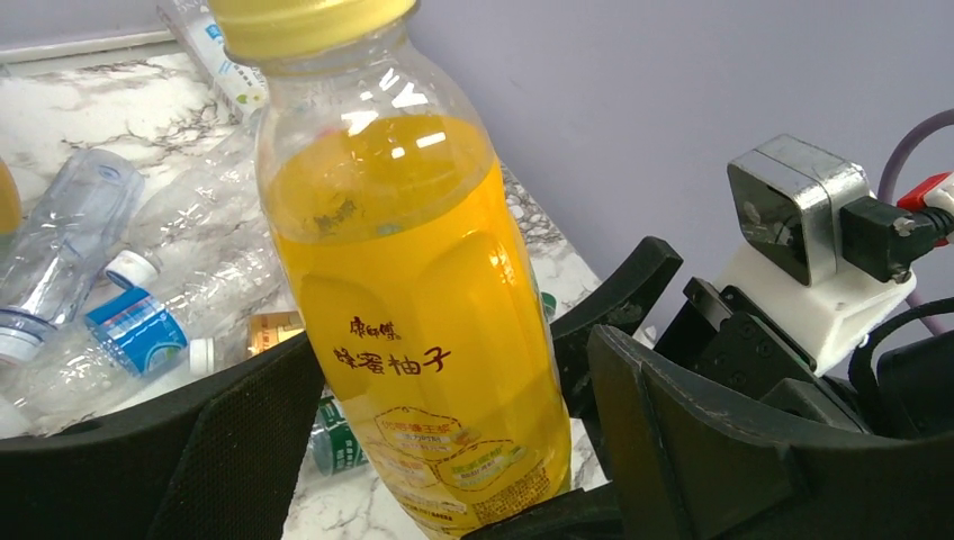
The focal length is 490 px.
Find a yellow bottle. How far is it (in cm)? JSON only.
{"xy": [395, 233], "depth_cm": 9.1}
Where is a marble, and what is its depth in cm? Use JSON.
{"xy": [137, 109], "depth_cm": 49.7}
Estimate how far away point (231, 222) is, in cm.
48.9
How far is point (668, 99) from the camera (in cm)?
58.7
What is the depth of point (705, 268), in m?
0.65
